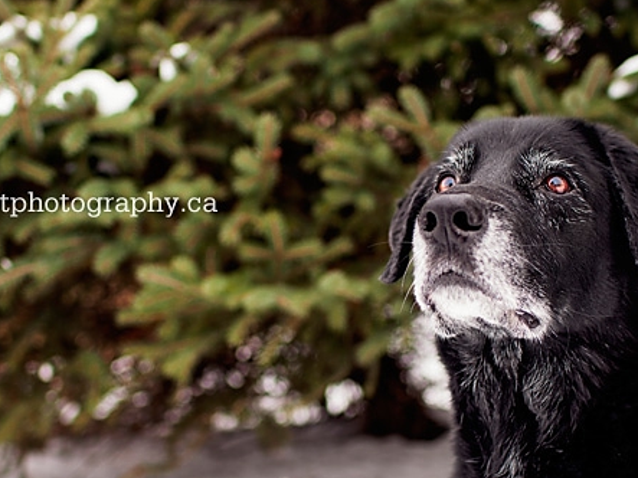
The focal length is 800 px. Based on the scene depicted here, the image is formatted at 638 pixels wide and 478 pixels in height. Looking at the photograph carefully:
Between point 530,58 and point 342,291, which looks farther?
point 530,58

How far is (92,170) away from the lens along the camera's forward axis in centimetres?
366

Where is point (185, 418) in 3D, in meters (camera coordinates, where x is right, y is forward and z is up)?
(-0.71, 4.16, -0.96)

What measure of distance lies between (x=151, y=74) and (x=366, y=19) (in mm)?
1245

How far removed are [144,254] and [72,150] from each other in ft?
1.74

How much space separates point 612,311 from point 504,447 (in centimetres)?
43

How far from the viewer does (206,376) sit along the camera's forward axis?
4.86 meters

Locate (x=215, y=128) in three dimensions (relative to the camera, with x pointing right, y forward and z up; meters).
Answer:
(-0.49, 3.79, 0.52)

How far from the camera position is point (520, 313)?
192 cm

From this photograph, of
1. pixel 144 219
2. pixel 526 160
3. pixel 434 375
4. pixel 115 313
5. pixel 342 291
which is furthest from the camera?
pixel 434 375

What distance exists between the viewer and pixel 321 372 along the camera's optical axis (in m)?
3.74

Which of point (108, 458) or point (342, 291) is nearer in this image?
point (342, 291)

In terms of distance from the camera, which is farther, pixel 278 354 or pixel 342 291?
pixel 278 354

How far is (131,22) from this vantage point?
3907 mm

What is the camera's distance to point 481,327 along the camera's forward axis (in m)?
1.98

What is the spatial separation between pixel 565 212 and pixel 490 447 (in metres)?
0.63

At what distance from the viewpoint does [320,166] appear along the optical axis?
4085 millimetres

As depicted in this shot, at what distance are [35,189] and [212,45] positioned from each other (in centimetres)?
101

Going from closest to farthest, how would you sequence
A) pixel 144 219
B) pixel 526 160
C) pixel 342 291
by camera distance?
1. pixel 526 160
2. pixel 342 291
3. pixel 144 219

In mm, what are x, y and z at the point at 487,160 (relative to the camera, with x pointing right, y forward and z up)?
(446, 2161, 205)

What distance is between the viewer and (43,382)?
3.77 metres

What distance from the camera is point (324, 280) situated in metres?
3.03

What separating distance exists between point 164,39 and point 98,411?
2.41m
